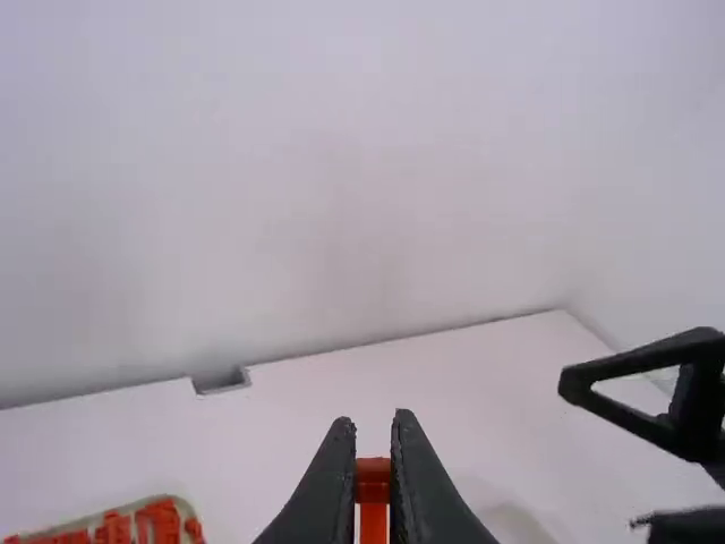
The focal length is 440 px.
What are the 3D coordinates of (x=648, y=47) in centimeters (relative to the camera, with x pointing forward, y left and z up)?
(63.6, -40.1, 33.3)

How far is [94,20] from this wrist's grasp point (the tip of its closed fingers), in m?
0.343

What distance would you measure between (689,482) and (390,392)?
488mm

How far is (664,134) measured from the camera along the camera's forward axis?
81.7 cm

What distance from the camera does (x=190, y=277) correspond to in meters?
0.456

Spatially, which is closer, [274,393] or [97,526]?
[97,526]

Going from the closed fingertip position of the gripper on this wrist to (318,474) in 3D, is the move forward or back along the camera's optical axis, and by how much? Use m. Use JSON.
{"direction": "back", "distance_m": 0.028}

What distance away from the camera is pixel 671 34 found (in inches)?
25.43

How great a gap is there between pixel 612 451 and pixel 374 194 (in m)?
0.533

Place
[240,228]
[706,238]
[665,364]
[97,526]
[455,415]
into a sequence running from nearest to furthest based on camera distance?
[665,364] → [97,526] → [240,228] → [455,415] → [706,238]

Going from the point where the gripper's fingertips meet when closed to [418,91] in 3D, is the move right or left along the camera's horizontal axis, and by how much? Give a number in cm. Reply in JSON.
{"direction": "right", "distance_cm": 4.9}

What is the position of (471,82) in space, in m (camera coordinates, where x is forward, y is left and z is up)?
(0.502, -0.114, 0.222)

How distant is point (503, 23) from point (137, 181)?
0.409 meters

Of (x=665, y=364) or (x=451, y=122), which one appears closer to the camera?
(x=665, y=364)

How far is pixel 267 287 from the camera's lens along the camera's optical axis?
522 millimetres

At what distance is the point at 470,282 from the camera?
29.81 inches

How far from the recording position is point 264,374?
0.554 metres

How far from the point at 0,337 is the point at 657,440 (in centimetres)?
50.3

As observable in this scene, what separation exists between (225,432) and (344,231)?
0.260 m

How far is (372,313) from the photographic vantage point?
65.8cm

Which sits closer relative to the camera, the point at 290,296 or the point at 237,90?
the point at 237,90

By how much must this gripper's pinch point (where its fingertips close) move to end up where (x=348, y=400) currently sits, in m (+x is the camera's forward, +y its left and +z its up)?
(0.473, 0.031, -0.125)

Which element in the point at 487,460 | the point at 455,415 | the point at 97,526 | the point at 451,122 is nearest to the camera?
the point at 97,526

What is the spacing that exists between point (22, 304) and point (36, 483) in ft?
0.499

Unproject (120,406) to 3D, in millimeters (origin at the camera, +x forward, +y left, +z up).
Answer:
(451, 259, -134)

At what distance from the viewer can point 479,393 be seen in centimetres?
67.1

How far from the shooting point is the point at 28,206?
34.0 centimetres
